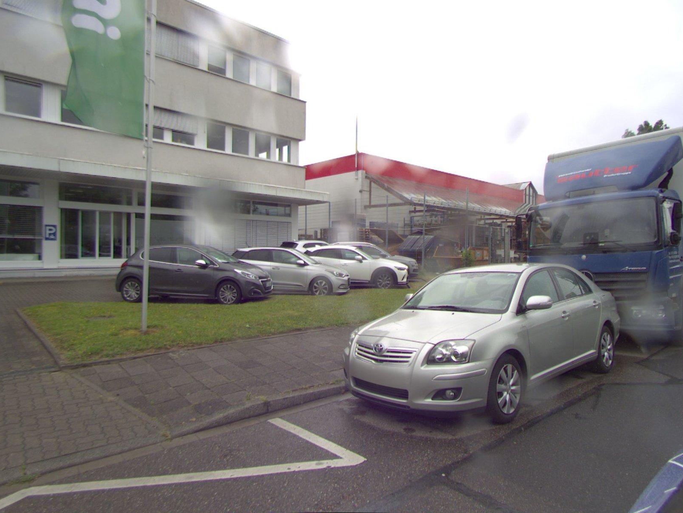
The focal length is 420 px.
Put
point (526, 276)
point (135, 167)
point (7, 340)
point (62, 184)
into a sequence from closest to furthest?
1. point (526, 276)
2. point (7, 340)
3. point (62, 184)
4. point (135, 167)

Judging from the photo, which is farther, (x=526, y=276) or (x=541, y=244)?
(x=541, y=244)

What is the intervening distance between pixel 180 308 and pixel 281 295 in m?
4.45

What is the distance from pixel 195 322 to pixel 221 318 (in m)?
0.58

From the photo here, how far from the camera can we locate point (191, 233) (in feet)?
67.2

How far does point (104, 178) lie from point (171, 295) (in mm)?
8122

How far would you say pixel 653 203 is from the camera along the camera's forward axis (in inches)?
305

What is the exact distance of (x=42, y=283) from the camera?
47.0ft

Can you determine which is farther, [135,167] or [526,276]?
[135,167]

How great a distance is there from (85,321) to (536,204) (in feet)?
28.1

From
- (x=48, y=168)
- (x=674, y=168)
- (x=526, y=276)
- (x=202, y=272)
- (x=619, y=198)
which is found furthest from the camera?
(x=48, y=168)

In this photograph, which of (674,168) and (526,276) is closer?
(526,276)

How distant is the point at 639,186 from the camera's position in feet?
23.0

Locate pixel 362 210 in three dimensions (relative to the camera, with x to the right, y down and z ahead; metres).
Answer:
(1.75, -3.71, 35.11)

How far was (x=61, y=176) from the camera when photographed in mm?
15611

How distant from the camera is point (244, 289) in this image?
403 inches

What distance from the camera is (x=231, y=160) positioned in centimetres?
2119

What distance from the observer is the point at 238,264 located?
10495 millimetres

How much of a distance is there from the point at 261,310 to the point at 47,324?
3.86m

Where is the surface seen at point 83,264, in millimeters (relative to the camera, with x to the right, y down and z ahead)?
(-10468, 330, 17195)

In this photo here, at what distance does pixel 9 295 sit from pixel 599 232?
14.5 meters

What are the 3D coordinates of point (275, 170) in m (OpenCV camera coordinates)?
(-3.58, -4.50, 22.96)

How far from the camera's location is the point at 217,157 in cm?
2068
